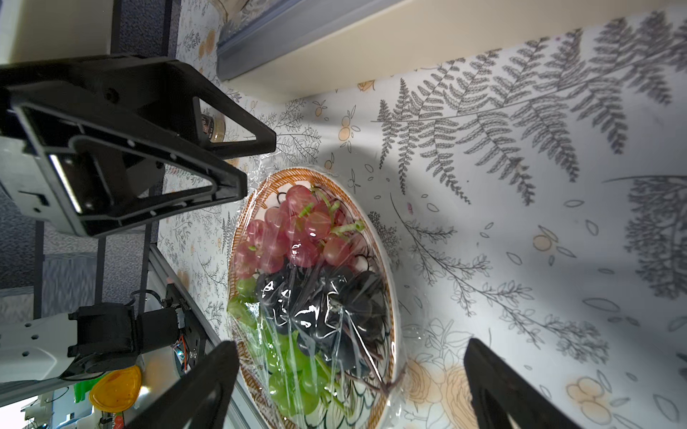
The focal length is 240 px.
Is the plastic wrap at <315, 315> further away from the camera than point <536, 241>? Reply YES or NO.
YES

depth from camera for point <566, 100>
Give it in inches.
About 4.7 in.

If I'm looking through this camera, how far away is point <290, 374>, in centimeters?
Roughly 17.6 cm from the viewpoint.

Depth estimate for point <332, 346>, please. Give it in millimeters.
Approximately 146 mm.

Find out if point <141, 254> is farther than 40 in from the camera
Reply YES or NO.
NO

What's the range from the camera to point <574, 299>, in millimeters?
115 mm or so.

